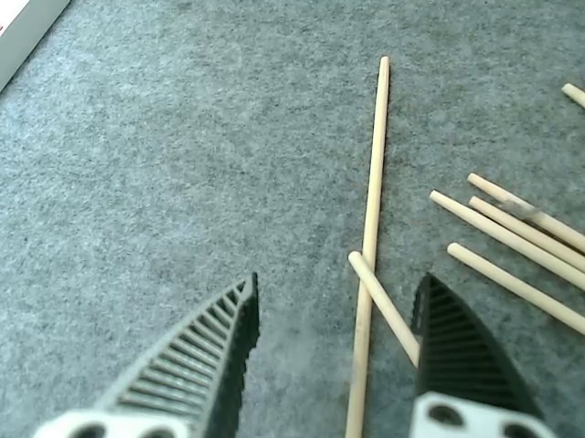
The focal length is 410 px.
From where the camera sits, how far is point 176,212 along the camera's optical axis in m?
0.201

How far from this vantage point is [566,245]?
0.547ft

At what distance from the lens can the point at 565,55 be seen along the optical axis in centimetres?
20.9

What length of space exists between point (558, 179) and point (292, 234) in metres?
0.119

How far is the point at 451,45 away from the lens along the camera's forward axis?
8.73 inches

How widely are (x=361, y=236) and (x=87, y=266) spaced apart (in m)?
0.129

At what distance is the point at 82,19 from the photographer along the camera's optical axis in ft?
0.908

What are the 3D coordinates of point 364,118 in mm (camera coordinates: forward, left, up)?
(210, -37, 51)

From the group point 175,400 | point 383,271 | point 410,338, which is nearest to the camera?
point 175,400

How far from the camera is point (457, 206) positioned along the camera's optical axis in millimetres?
178

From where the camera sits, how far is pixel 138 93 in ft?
0.786

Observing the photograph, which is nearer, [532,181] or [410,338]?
[410,338]

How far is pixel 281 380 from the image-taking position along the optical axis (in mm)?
161

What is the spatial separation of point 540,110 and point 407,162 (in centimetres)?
6.8

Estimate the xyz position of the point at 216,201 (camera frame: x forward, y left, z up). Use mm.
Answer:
(201, 36, 8)

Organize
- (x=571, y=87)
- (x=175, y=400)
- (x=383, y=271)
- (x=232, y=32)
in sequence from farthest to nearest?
(x=232, y=32) > (x=571, y=87) > (x=383, y=271) > (x=175, y=400)

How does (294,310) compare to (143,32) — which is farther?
(143,32)

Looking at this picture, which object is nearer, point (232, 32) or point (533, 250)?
point (533, 250)

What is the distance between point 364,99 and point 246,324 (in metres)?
0.147

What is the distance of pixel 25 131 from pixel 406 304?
229 millimetres

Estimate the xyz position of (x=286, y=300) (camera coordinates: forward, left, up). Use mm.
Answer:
(175, 2, -35)

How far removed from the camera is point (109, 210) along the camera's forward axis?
0.207m

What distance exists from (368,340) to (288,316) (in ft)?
0.111
